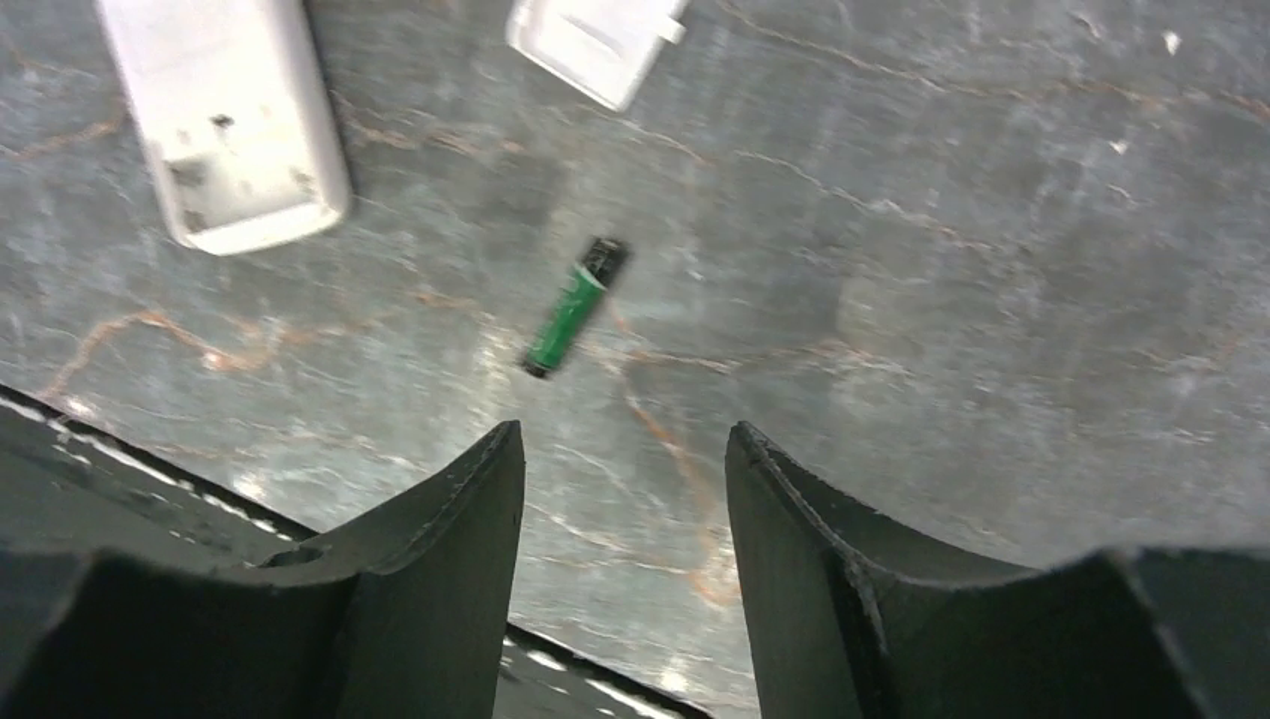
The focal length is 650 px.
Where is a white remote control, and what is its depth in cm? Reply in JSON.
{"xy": [213, 56], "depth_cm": 17.4}
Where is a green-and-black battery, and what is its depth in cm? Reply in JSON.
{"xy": [596, 268], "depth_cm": 18.3}
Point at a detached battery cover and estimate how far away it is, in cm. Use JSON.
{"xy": [593, 38], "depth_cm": 16.9}
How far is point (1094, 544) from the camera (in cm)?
17.2
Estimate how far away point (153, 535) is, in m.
0.233
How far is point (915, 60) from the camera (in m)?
0.159
